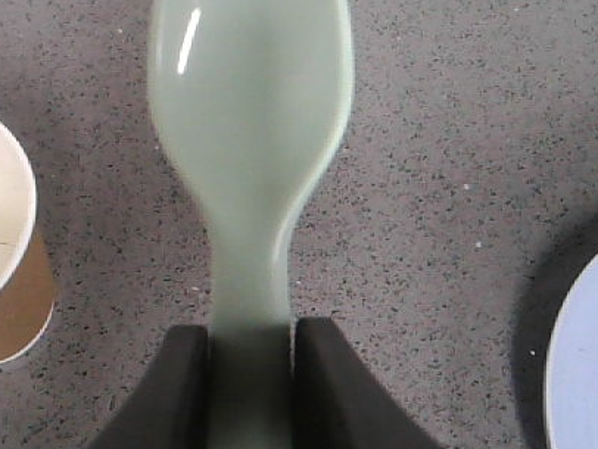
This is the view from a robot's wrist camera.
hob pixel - no hob in view
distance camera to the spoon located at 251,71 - 156 mm
